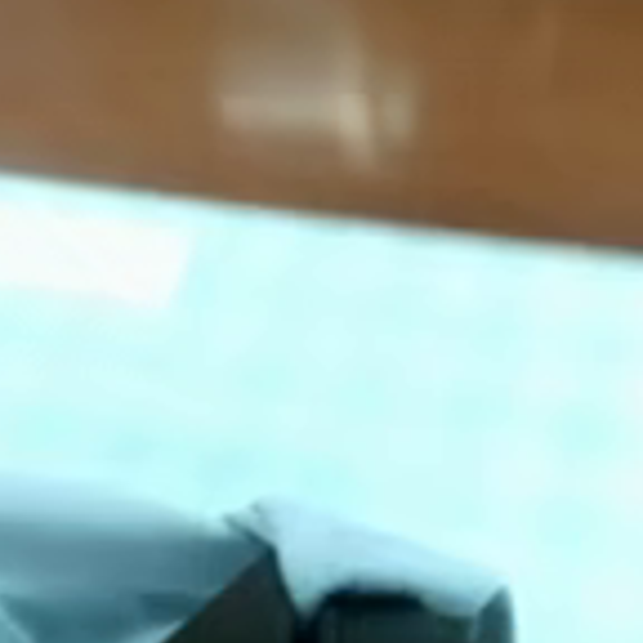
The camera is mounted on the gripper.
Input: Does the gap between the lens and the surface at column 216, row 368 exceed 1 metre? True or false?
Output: False.
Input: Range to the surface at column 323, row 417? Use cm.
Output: About 73.7 centimetres.
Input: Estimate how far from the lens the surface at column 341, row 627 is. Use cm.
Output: Roughly 15.7 centimetres.
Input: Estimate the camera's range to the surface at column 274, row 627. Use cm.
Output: About 14.9 centimetres from the camera.
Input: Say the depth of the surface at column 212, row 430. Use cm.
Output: 74.0 centimetres, roughly.
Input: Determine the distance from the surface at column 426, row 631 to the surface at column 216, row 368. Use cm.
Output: Estimated: 63.2 centimetres.
